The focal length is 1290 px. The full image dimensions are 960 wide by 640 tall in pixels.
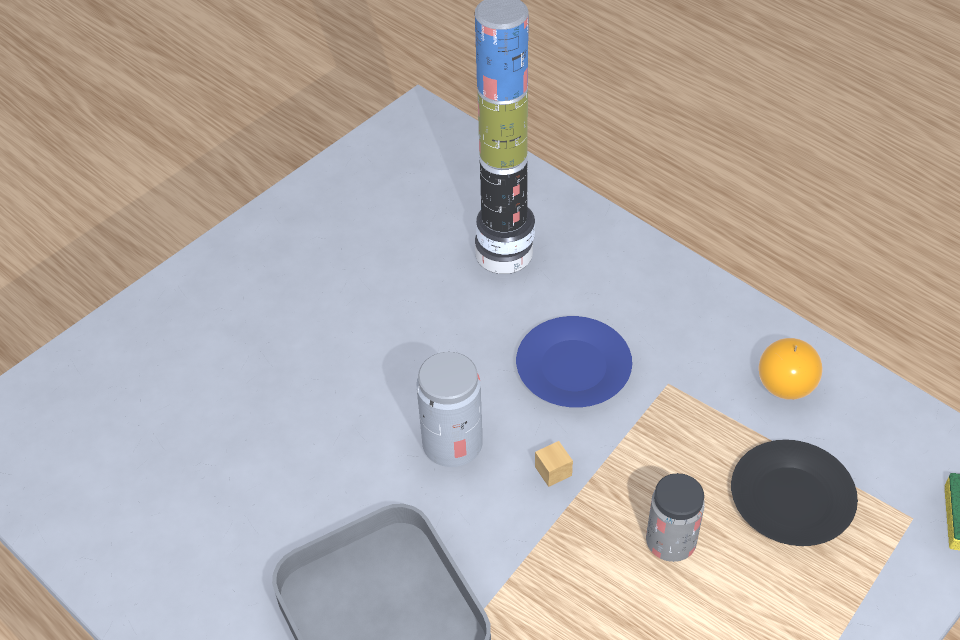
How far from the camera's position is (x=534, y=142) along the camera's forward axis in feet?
9.93

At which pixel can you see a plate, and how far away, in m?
[794, 492], 1.631 m

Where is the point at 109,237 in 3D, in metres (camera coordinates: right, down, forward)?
(-0.823, -0.183, 2.860)

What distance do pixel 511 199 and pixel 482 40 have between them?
27.1 cm

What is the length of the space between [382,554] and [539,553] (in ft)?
0.64

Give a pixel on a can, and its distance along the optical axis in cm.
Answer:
(503,131), 169.2 cm

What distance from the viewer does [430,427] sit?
1611 millimetres

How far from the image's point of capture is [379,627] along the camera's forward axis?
5.008ft

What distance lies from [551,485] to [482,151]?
458 millimetres

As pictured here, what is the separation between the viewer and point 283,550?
159.9 centimetres

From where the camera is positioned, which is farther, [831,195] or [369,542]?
[831,195]

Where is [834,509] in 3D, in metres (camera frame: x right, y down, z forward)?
(0.443, 0.237, 1.608)

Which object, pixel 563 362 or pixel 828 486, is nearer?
pixel 828 486

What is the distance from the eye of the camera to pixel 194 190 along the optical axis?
2.95 metres

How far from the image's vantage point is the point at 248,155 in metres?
3.02

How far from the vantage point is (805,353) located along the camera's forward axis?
5.524 feet

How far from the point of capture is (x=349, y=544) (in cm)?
159.9

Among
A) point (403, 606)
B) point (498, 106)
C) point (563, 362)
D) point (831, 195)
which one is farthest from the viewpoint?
point (831, 195)

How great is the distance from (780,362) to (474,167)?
0.61 m
